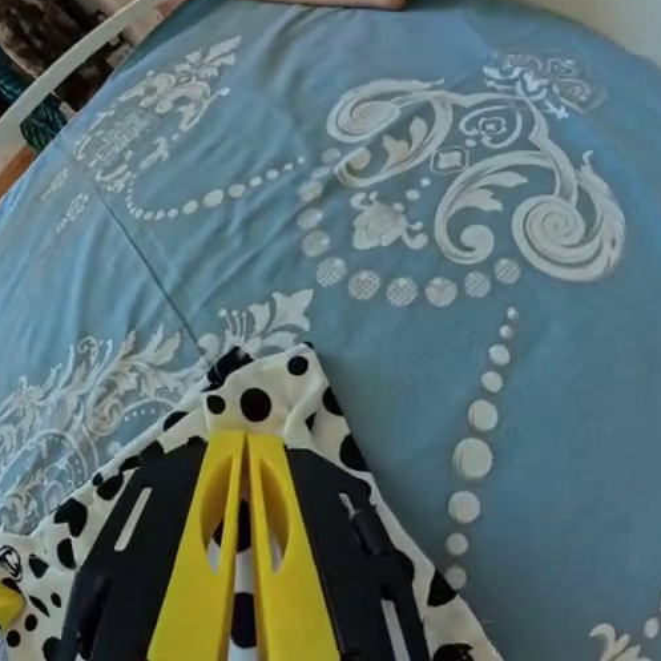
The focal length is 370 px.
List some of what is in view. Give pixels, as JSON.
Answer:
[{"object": "spotted cloth", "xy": [269, 390]}, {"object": "white bed rail", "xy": [24, 100]}]

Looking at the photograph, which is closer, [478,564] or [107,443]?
[478,564]

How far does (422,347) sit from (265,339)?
9.3 centimetres

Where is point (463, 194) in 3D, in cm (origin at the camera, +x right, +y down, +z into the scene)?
(8.8, -9.2, 24.4)

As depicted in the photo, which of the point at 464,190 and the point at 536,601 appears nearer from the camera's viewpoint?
the point at 536,601

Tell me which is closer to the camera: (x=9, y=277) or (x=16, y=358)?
(x=16, y=358)

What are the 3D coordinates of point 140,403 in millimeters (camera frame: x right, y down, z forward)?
(-132, 46, 234)

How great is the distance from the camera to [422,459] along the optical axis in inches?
7.08

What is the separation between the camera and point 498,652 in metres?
0.128

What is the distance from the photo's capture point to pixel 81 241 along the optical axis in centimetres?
34.2

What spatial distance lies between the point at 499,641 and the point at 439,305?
176 millimetres

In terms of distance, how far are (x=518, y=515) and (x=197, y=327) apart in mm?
223

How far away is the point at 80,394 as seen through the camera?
0.825 ft

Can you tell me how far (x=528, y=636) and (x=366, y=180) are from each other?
0.288 metres

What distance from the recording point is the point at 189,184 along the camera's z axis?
323 millimetres

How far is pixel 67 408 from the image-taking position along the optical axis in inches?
9.82

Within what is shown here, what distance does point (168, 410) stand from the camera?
0.225m

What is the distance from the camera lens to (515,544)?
15.2cm
